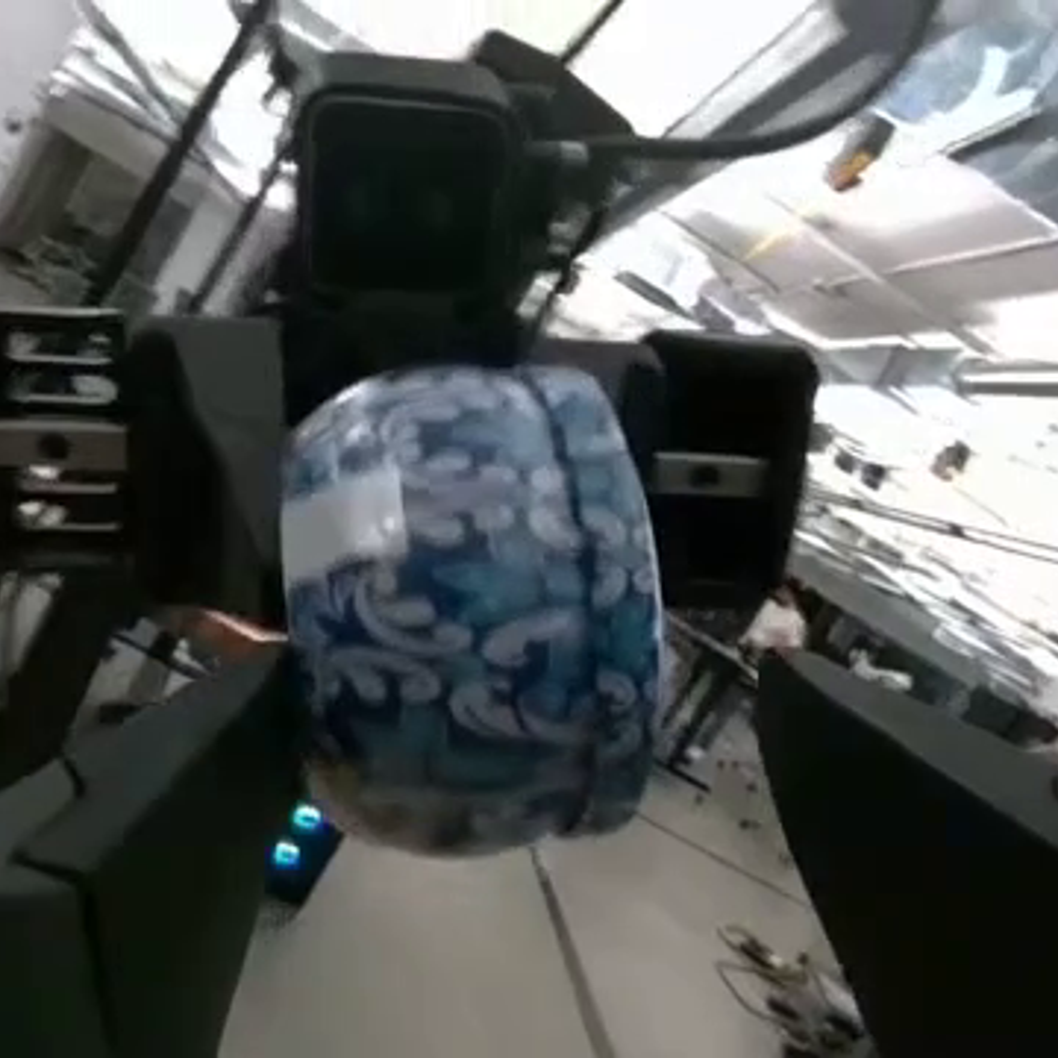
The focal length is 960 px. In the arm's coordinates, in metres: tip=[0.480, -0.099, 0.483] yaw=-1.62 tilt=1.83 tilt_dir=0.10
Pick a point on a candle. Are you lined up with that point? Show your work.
Candle: pixel (468, 601)
Where the gripper would land, going straight down: (474, 794)
Error right in the image ≈ -0.012 m
Error up in the image ≈ -0.007 m (measured parallel to the ground, though from here the point appears above the landing spot)
Image right, in the arm's axes = (cos(yaw), sin(yaw)) = (cos(-1.62), sin(-1.62)) = (-0.049, -0.999)
Image up, in the arm's axes = (-sin(yaw), cos(yaw)) = (0.999, -0.049)
Move = error right · image right + error up · image up = -0.012 · (-0.049, -0.999) + (-0.007) · (0.999, -0.049) = (-0.006, 0.012) m
Goal = tip + move = (0.480, -0.099) + (-0.006, 0.012) = (0.474, -0.087) m
Length of the move = √((-0.006)² + 0.012²) = 0.013 m
Lined up (within 0.02 m)? 0.013 < 0.02, so yes
